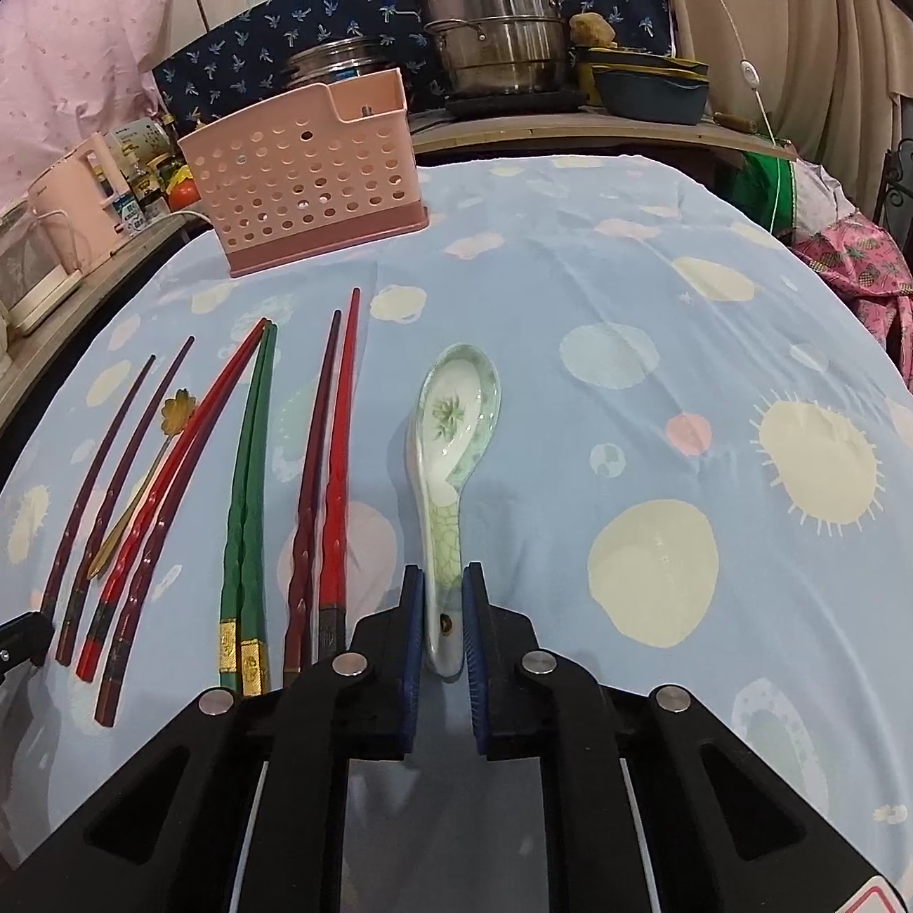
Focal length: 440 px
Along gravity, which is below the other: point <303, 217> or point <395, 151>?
point <303, 217>
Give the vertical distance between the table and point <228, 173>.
~9.3 centimetres
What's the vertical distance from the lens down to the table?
~12.3 centimetres
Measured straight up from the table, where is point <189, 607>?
~0.0 centimetres
